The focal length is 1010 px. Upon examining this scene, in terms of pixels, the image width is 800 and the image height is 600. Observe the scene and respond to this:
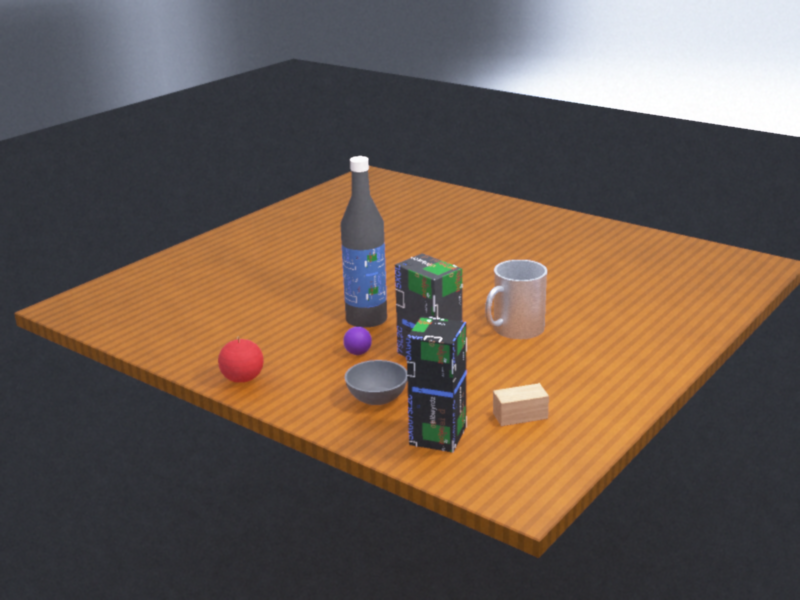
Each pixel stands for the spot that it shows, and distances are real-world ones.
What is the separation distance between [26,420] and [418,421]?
206.6 centimetres

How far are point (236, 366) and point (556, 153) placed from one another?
158.93 inches

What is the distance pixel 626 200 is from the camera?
4729mm

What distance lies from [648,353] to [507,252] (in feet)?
1.589

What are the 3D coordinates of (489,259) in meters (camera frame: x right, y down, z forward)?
(0.183, -0.083, 2.074)

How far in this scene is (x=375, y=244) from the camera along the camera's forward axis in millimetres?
1754

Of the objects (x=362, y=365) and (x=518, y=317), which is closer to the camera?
(x=362, y=365)

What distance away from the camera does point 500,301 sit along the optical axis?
1.748 metres

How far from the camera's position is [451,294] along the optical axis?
163.2cm

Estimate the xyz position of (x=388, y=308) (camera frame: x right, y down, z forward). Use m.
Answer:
(-0.021, 0.016, 1.882)

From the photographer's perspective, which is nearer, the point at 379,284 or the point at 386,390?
the point at 386,390

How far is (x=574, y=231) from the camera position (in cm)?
219.8

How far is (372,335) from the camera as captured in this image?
1.787m

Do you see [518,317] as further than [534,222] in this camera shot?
No

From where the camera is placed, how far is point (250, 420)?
1566 millimetres

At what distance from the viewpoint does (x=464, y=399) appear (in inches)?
58.26

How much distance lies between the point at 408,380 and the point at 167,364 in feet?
1.625
